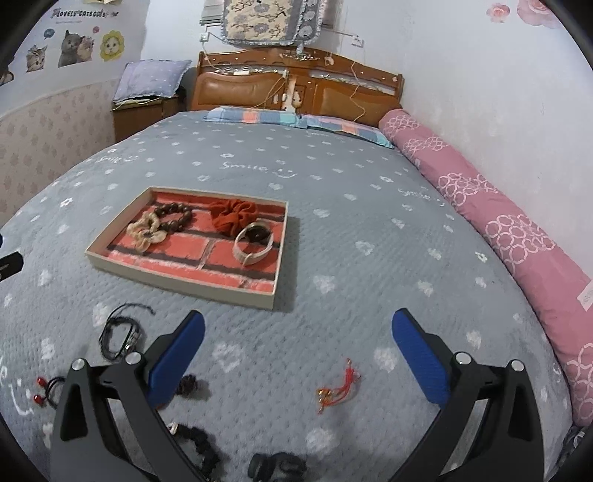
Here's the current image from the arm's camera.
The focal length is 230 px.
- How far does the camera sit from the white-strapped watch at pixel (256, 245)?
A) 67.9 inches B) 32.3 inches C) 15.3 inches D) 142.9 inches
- C
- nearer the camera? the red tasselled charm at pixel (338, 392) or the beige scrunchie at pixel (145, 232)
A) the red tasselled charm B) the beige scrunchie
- A
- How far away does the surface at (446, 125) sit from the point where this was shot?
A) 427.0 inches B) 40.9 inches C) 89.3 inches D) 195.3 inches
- B
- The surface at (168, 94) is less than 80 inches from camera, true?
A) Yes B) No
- A
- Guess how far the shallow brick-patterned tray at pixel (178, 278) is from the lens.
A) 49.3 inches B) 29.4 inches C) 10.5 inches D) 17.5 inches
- C
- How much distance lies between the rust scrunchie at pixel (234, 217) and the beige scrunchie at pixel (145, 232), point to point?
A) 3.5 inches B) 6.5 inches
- B
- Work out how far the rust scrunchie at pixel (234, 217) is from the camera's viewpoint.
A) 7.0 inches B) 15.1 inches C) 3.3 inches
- B
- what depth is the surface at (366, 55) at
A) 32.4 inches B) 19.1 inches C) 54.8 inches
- C
